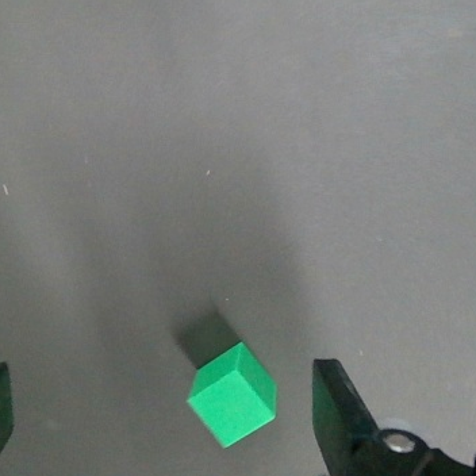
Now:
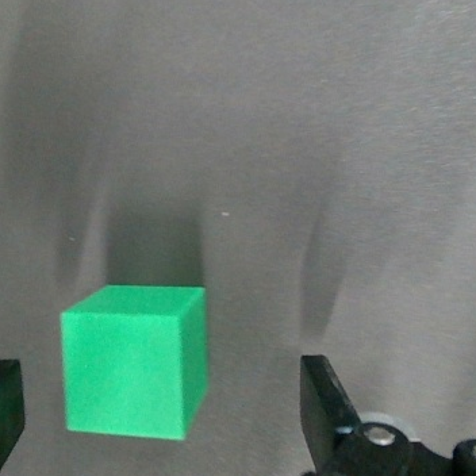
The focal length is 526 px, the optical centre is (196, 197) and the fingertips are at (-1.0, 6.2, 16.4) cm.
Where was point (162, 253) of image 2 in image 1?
[213, 337]
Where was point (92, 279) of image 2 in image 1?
[186, 371]
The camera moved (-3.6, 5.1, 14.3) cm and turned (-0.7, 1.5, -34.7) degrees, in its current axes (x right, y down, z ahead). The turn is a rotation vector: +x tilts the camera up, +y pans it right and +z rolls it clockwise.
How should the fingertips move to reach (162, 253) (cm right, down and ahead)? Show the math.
In image 1: (213, 337)
Lens distortion: small
With the camera's turn undone = (213, 337) rotated by (0.7, -1.5, 34.7) degrees = (119, 312)
Parallax in y = 312 − 253 = 59 px
Pixels from centre = 312 − 197 = 115 px
Depth = (focal length × move down − pixels from centre × move ahead) ÷ parallax = (526 × 5.1 − 115 × 14.3) ÷ 59 = (2682.6 − 1644.5) ÷ 59 = 1038.1 ÷ 59 = 17.6 cm
Right of the camera = (x − centre x) × depth ÷ focal length = (162 − 196) × 17.6 ÷ 526 = -1.1 cm
Down from the camera = (y − centre y) × depth ÷ focal length = (253 − 197) × 17.6 ÷ 526 = 1.9 cm
Offset = (right, down, depth) − fingertips = (-1.1, 1.9, 17.6) − (-1.0, 6.2, 16.4) = (-0.1, -4.3, 1.2) cm
Between the fingers? no
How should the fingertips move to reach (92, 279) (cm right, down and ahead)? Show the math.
In image 1: (186, 371)
Lens distortion: small
With the camera's turn undone = (186, 371) rotated by (0.7, -1.5, 34.7) degrees = (78, 324)
Parallax in y = 324 − 279 = 45 px
Pixels from centre = 324 − 197 = 127 px
Depth = (focal length × move down − pixels from centre × move ahead) ÷ parallax = (526 × 5.1 − 127 × 14.3) ÷ 45 = (2682.6 − 1816.1) ÷ 45 = 866.5 ÷ 45 = 19.3 cm
Right of the camera = (x − centre x) × depth ÷ focal length = (92 − 196) × 19.3 ÷ 526 = -3.8 cm
Down from the camera = (y − centre y) × depth ÷ focal length = (279 − 197) × 19.3 ÷ 526 = 3.0 cm
Offset = (right, down, depth) − fingertips = (-3.8, 3.0, 19.3) − (-1.0, 6.2, 16.4) = (-2.8, -3.2, 2.9) cm
Between the fingers? no
